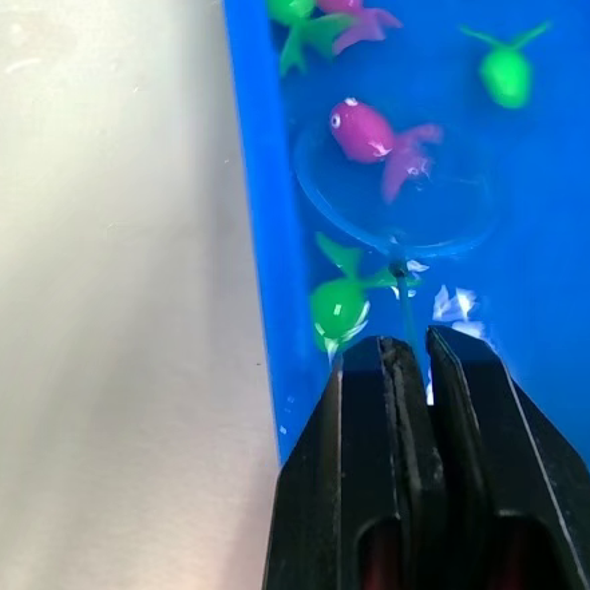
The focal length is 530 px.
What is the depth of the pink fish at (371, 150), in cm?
17.7
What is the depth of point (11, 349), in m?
0.173
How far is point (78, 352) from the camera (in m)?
0.176
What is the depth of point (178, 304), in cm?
18.4
